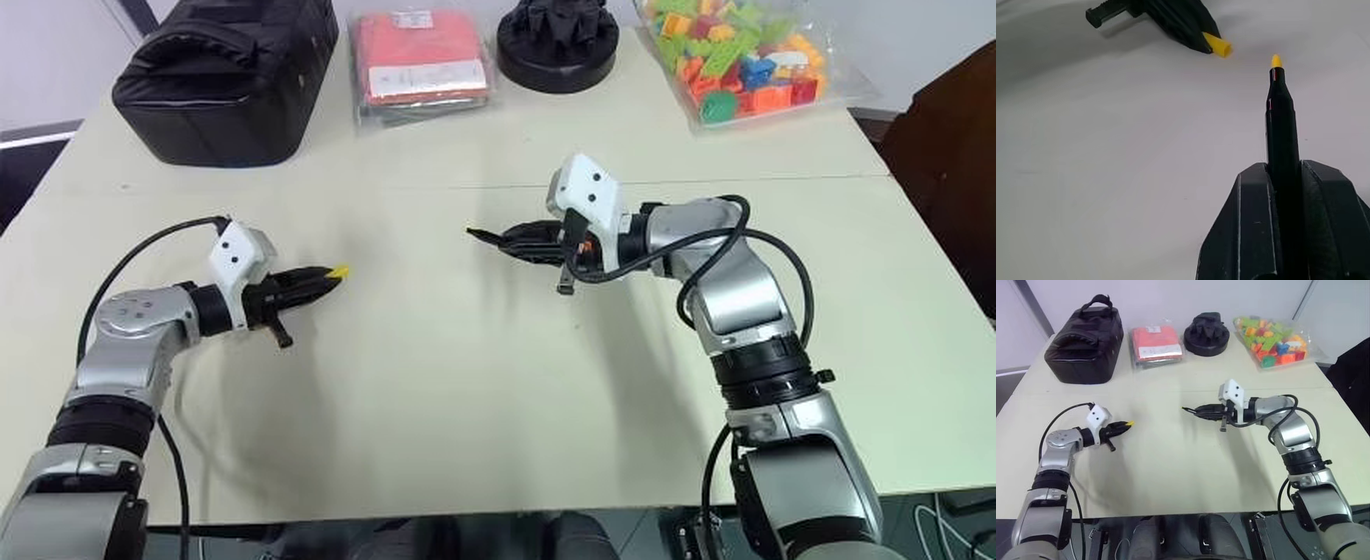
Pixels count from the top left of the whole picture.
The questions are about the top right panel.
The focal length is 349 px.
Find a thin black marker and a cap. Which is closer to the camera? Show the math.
Thin black marker: at (1281, 115), depth ≈ 9.9 cm
Cap: at (1218, 45), depth ≈ 29.4 cm
Comparison: 9.9 < 29.4
Answer: thin black marker
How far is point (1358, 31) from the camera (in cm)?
35.5
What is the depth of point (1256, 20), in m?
0.343
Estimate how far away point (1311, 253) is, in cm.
7.4
